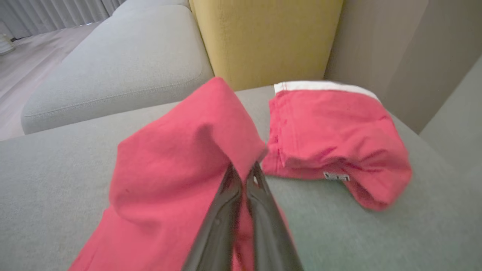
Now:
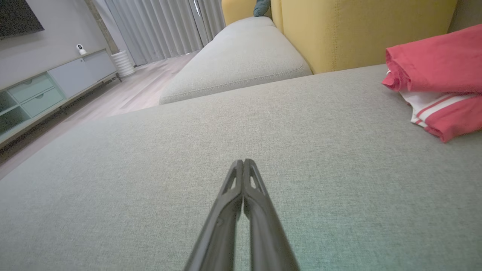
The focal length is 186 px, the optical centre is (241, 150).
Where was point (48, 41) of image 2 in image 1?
out of view
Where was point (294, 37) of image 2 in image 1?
[200, 29]
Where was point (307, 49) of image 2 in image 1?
[208, 52]
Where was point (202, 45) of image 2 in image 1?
[106, 14]
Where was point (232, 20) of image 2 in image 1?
out of view
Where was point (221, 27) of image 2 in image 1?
out of view
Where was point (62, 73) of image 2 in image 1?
out of view
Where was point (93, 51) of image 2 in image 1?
out of view
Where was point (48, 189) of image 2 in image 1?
out of view
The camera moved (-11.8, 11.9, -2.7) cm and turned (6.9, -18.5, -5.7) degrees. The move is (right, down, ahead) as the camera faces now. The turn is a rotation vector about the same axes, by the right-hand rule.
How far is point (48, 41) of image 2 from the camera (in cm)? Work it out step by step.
Match in image 1: out of view, so can't triangulate
Depth by eye ~ 211.5 cm
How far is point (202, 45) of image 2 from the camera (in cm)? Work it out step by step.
Match in image 1: (106, 14)
Lens distortion: too large to triangulate
Depth by eye ~ 350.6 cm
